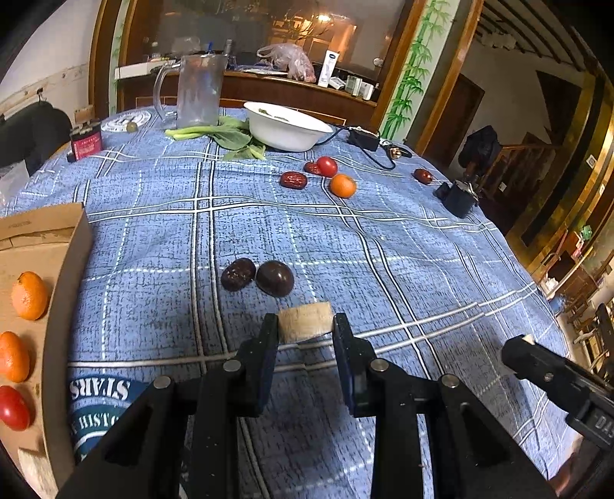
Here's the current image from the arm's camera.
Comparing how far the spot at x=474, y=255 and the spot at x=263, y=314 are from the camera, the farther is the spot at x=474, y=255.
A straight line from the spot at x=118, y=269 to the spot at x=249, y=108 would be 0.285m long.
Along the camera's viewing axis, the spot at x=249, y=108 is 0.294m out.
